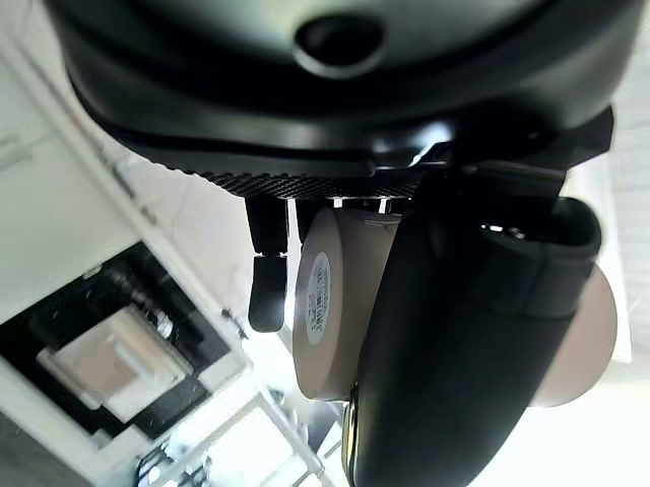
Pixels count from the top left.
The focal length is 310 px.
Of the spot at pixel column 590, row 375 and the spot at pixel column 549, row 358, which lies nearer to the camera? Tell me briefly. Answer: The spot at pixel column 549, row 358 is in front.
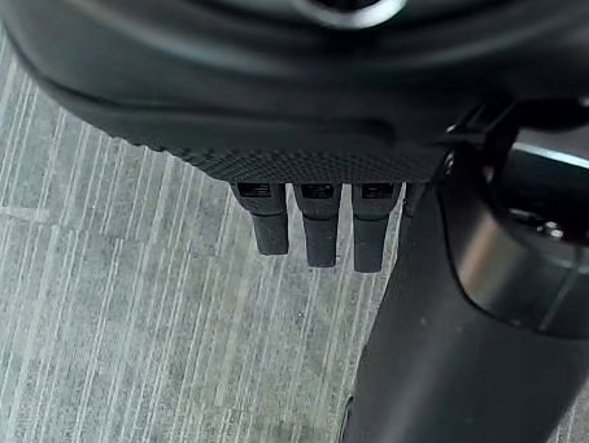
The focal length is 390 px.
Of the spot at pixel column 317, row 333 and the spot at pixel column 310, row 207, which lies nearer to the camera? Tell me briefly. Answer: The spot at pixel column 310, row 207 is in front.
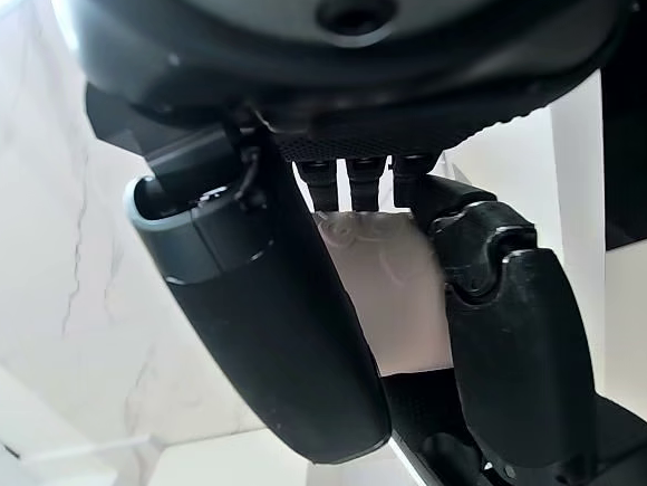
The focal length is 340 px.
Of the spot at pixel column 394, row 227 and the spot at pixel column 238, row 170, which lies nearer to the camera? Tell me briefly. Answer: The spot at pixel column 238, row 170 is in front.
